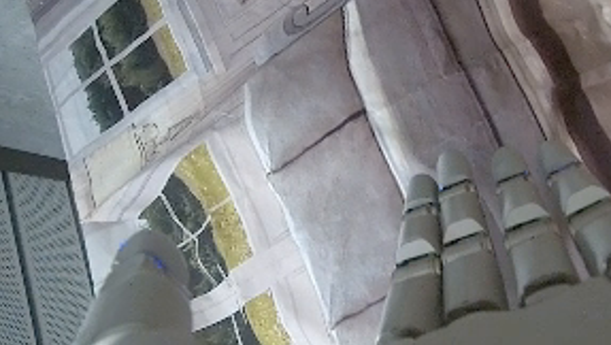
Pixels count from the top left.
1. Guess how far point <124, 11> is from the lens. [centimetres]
87
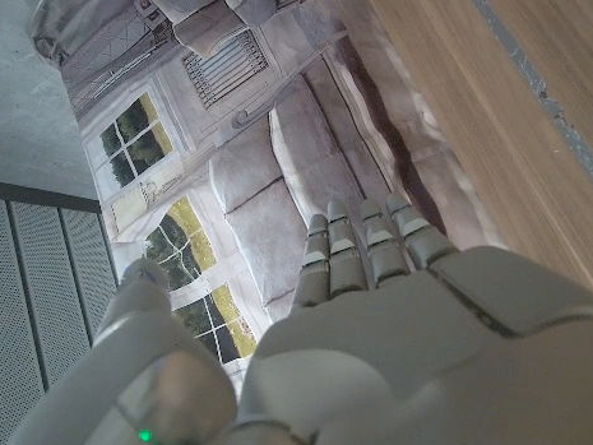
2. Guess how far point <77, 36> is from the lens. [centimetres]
88
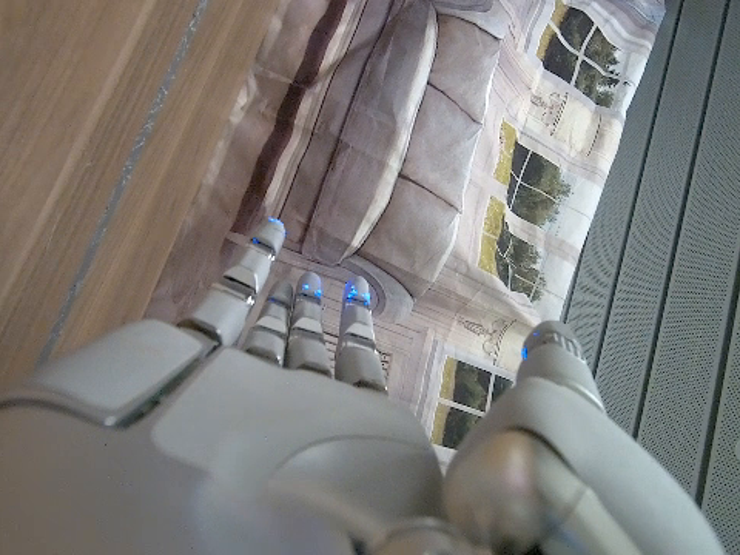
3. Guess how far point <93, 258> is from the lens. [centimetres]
31
